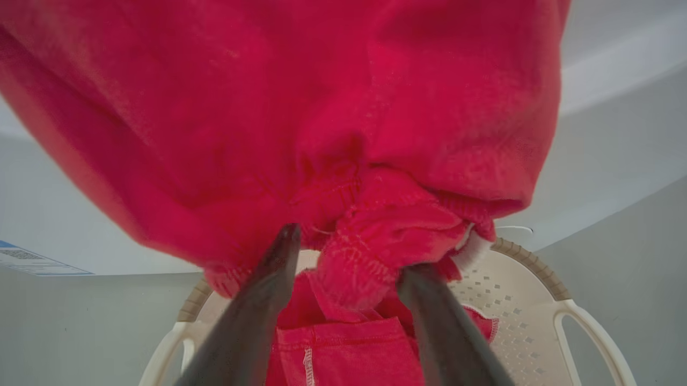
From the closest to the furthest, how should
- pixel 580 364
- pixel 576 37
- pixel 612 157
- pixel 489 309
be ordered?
pixel 576 37
pixel 612 157
pixel 489 309
pixel 580 364

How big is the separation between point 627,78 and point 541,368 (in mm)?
202

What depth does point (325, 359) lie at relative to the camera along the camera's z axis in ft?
0.66

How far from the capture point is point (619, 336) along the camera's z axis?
331 mm

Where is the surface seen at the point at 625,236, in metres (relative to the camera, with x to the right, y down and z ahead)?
(0.477, 0.086, 0.421)

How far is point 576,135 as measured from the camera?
125 mm

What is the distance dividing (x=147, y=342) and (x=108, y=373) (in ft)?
0.15

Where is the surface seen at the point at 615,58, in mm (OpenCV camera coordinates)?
(106, -50, 96)

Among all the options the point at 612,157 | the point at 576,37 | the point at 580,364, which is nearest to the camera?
the point at 576,37

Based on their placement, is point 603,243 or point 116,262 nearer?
point 116,262

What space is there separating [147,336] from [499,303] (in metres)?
0.37

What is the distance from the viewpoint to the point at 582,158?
0.14 m

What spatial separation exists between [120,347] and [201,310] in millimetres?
190

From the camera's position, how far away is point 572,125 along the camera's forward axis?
4.63 inches

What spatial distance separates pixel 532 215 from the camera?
0.22 metres

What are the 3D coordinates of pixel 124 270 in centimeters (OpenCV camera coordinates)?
(-25.9, 10.1, 29.9)

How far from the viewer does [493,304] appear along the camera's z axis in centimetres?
21.9

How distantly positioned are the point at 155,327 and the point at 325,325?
22.1 cm

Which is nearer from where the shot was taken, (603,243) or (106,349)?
(106,349)

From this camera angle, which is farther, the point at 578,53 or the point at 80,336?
the point at 80,336

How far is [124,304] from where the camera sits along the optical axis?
30.0 centimetres

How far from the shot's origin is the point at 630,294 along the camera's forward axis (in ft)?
1.20

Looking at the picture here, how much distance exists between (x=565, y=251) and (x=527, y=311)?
0.28 metres
